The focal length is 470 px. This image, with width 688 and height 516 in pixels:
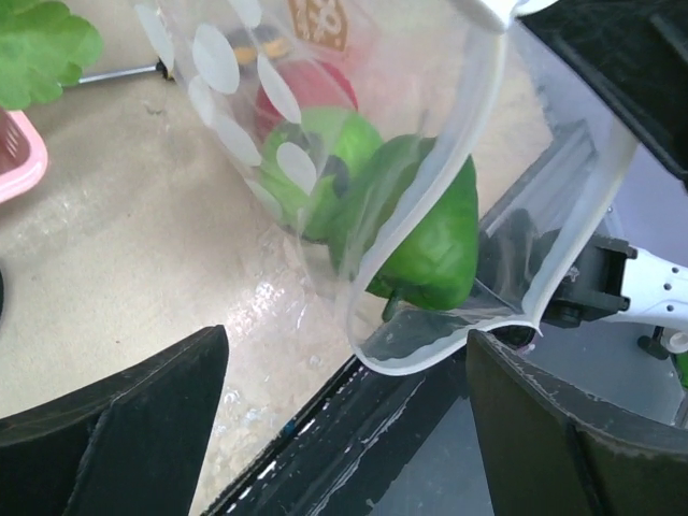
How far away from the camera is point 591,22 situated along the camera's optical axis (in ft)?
0.44

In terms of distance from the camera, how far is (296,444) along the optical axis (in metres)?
0.39

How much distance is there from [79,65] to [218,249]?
15.9 cm

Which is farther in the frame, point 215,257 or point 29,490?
point 215,257

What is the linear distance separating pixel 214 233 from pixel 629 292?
34.6 cm

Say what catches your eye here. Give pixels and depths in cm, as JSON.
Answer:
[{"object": "green pepper", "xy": [432, 240], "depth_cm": 20.1}]

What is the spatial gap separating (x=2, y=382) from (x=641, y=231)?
30.66 inches

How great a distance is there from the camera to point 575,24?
135 millimetres

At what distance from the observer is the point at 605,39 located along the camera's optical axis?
136 mm

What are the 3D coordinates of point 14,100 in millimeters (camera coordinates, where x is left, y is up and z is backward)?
(152, 73, -221)

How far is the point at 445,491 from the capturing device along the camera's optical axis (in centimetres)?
47.7

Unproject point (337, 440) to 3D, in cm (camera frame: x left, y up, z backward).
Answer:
(0.6, -16.1, -40.9)

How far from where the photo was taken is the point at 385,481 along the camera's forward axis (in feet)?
1.43

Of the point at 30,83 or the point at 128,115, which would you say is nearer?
the point at 30,83

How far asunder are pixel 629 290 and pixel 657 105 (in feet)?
0.94

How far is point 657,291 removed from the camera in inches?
14.97

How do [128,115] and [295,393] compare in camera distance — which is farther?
[295,393]

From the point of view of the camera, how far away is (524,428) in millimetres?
90
